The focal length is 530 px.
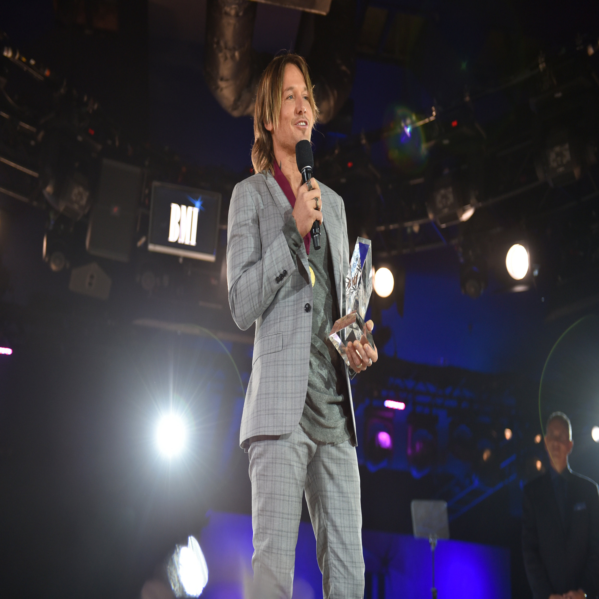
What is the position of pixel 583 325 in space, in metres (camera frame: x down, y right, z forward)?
(0.38, 4.10, 7.64)

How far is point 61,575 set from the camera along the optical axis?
5723mm

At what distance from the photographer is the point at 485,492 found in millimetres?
9531

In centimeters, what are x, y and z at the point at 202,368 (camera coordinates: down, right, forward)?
(106, -150, 821)

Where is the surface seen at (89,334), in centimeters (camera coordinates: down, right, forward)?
(49, -296, 748)

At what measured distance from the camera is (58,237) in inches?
246

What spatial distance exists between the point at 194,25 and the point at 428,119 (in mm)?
2997

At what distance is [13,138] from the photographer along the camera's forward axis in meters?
5.42

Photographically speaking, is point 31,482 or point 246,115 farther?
point 31,482

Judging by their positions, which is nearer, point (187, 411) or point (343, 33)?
point (343, 33)

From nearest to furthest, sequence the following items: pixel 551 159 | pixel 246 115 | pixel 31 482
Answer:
pixel 551 159 < pixel 246 115 < pixel 31 482

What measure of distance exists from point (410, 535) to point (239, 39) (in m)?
7.09

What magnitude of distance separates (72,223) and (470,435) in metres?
7.10

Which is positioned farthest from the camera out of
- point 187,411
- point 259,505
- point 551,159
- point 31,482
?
point 187,411

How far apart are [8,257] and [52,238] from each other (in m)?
1.19

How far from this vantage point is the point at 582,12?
5.04 m

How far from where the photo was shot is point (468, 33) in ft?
19.5

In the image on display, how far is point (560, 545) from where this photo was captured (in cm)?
327

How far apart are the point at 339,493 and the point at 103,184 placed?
5.27m

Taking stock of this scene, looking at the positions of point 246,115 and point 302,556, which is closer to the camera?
point 246,115

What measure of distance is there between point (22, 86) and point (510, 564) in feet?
31.1

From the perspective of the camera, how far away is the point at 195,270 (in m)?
7.32

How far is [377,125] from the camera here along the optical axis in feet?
24.0
